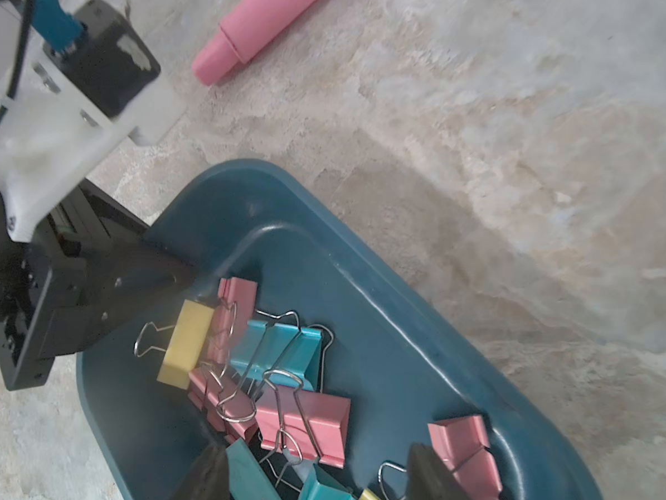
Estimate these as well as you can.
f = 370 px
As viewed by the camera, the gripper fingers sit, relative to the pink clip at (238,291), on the right.
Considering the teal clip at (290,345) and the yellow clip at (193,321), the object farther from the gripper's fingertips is the yellow clip.
